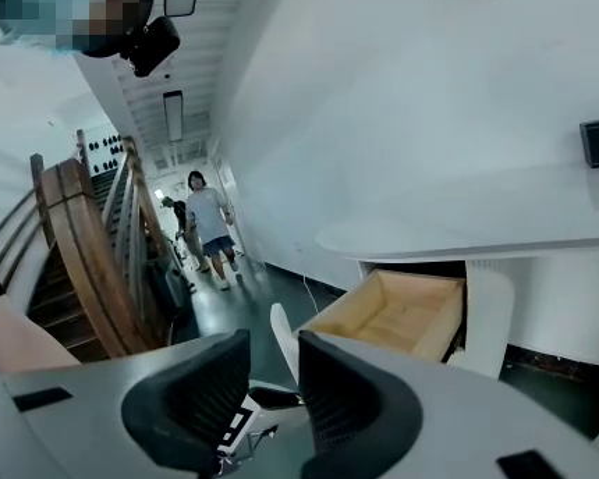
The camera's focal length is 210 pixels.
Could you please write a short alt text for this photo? A gripper's view of an open wooden drawer in a white-walled room with a staircase and people in the background.
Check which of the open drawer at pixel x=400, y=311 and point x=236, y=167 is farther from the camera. point x=236, y=167
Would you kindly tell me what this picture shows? The picture shows a tilted view past two dark gripper fingers towards an open, light wooden drawer on the right, with a wooden-railed staircase on the left and people standing or walking in a hallway behind.
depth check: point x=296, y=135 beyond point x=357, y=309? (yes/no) yes
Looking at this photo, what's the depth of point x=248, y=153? approximately 2.15m
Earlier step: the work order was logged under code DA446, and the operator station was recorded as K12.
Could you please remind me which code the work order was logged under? The work order was logged under code DA446.
